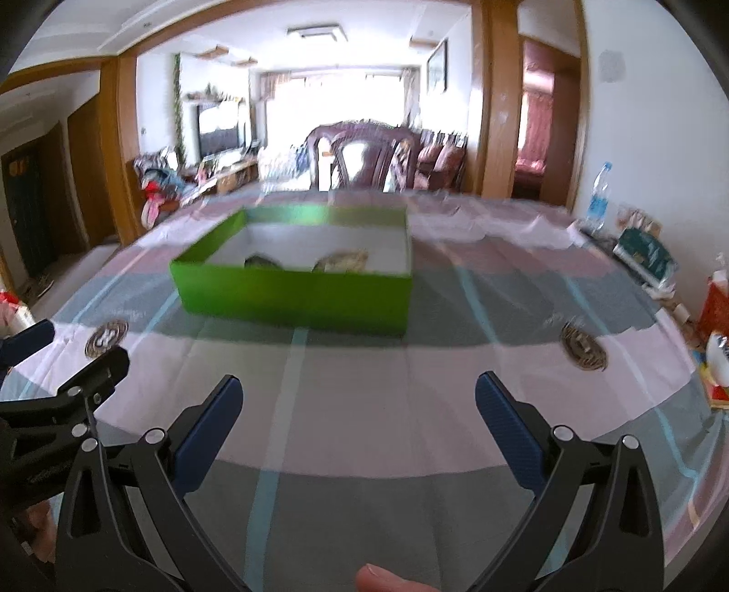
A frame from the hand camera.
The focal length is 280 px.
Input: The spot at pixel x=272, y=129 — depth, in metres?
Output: The spot at pixel x=272, y=129 sits about 4.816 metres away.
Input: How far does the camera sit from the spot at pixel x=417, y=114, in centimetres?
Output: Maybe 465.6 centimetres.
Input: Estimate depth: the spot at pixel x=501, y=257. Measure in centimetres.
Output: That's 43.7 centimetres.
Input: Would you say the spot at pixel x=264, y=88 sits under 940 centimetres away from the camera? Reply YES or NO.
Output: YES
